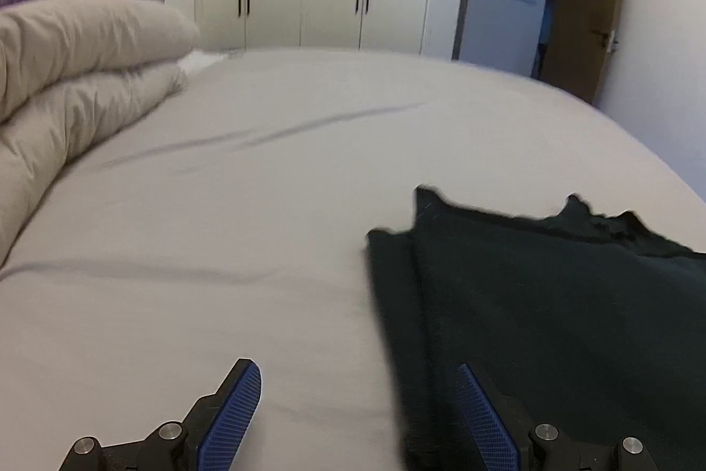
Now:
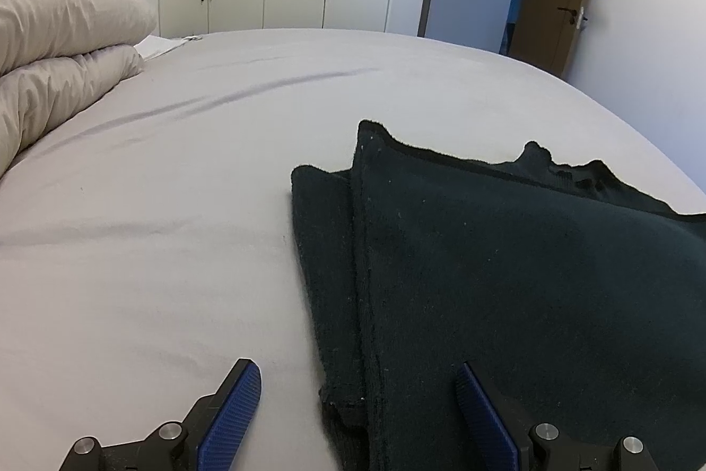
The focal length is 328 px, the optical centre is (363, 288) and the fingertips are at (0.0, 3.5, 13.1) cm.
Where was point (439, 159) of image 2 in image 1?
[489, 219]
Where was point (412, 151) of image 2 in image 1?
[464, 213]
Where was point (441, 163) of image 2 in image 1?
[490, 223]
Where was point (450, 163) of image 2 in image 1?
[499, 222]
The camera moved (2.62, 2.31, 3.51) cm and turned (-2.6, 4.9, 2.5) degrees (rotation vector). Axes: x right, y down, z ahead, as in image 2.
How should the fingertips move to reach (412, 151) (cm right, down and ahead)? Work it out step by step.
Same point in image 1: (464, 213)
Lens distortion: too large to triangulate
Depth by eye ≈ 21.8 cm
Right of the camera ≈ 3.5 cm
Down from the camera ≈ -9.8 cm
Offset = (right, down, depth) - fingertips = (3.5, -9.8, 21.8) - (0.0, 3.5, 13.1) = (3.5, -13.3, 8.7) cm
Would closing now pinch that exact spot? no
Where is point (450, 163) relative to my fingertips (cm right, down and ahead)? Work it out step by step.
Same point in image 1: (499, 222)
Lens distortion: too large to triangulate
Depth by eye ≈ 21.6 cm
Right of the camera ≈ 6.2 cm
Down from the camera ≈ -8.9 cm
Offset = (right, down, depth) - fingertips = (6.2, -8.9, 21.6) - (0.0, 3.5, 13.1) = (6.2, -12.4, 8.5) cm
Would closing now pinch that exact spot? no
